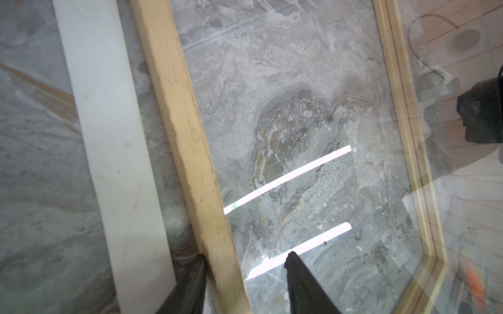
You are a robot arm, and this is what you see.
The wood strip at (91, 34) is at a depth of 86 millimetres.
Measured left/right from the fingertips, the wood strip at (91, 34) sits 74 millimetres left.
